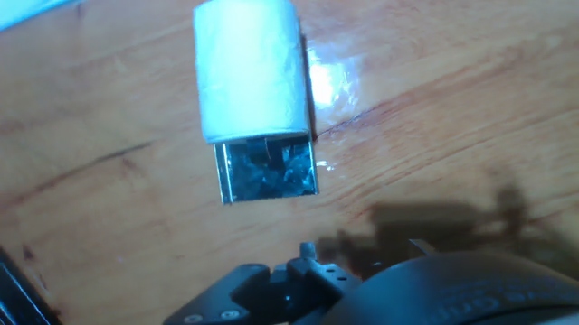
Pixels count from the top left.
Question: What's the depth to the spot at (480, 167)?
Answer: 414 mm

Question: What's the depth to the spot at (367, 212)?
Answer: 429 mm

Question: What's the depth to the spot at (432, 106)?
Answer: 415 mm

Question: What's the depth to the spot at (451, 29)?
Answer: 408 mm

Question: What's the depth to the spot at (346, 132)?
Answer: 425 mm

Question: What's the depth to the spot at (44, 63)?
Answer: 453 mm

